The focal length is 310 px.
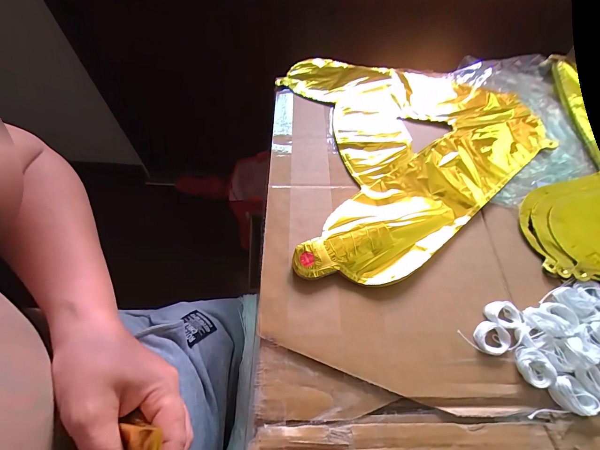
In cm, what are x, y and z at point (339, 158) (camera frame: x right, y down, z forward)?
(5.2, -8.8, 41.0)

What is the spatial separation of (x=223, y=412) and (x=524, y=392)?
34.7 cm

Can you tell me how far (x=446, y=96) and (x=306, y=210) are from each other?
1.137ft

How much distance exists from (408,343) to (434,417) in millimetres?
59

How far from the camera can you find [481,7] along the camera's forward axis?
3.077 feet

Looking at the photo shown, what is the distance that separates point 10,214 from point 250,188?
2.824 feet

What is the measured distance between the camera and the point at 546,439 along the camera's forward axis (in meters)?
0.249

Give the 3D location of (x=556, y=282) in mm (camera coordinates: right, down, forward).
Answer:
(266, 60, 321)

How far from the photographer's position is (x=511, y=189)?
1.251ft

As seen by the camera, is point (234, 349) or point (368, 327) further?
point (234, 349)

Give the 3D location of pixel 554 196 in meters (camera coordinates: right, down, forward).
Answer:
(0.307, -0.035, 0.373)

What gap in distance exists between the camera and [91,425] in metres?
0.191

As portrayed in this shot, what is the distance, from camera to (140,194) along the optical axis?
4.446 feet

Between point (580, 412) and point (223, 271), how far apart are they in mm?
1253

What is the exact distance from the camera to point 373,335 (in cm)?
29.0

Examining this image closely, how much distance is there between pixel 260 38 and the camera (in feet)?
2.178

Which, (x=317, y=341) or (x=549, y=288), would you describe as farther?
(x=549, y=288)

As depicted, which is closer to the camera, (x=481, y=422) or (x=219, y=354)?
(x=481, y=422)

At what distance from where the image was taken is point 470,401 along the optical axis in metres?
0.264

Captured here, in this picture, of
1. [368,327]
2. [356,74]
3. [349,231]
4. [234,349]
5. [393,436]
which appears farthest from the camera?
[356,74]

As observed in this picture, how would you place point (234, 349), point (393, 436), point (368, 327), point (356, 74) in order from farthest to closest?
point (356, 74), point (234, 349), point (368, 327), point (393, 436)

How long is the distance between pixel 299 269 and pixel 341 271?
43mm

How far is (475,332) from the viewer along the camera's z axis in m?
0.289
